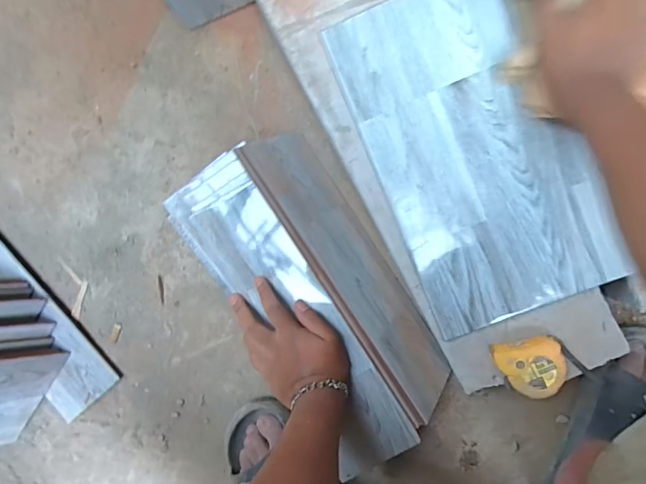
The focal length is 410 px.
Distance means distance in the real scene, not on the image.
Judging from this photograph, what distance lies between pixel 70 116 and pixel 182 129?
0.175 meters

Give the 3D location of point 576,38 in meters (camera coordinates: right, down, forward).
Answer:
(0.243, -0.195, 0.390)

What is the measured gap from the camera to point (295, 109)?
564 millimetres

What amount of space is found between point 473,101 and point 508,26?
87 mm

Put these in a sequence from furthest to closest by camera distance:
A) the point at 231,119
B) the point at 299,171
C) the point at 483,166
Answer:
the point at 231,119 > the point at 299,171 > the point at 483,166

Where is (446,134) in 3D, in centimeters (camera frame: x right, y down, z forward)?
(14.5, -12.6, 47.8)

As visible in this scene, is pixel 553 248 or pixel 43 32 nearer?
pixel 553 248

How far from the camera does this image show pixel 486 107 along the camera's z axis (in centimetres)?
47.1

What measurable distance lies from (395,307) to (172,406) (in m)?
0.375

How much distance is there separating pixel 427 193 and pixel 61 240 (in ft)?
1.752

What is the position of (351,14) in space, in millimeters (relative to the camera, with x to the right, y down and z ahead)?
(34, -270, 484)

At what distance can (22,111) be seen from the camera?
0.611 meters

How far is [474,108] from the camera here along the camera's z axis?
47.2cm

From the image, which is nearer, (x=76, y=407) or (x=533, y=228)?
(x=533, y=228)

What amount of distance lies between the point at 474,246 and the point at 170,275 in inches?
16.79

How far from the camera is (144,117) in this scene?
0.598 m

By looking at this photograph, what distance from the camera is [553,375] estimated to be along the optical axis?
0.466 meters

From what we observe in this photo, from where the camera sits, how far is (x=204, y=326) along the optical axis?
0.602 m

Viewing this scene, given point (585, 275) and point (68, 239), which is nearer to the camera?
point (585, 275)

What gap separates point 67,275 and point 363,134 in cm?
48.8

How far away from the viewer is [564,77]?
407mm

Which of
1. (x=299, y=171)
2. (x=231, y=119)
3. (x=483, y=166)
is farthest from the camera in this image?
(x=231, y=119)

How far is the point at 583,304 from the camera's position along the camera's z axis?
486mm
